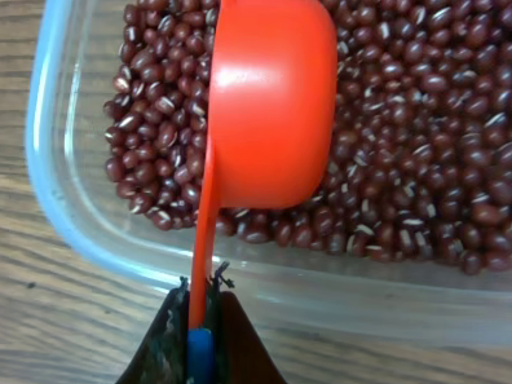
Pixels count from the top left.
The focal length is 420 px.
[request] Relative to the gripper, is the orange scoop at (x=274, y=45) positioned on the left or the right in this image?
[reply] right
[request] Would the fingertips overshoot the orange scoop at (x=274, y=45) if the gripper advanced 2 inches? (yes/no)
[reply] yes
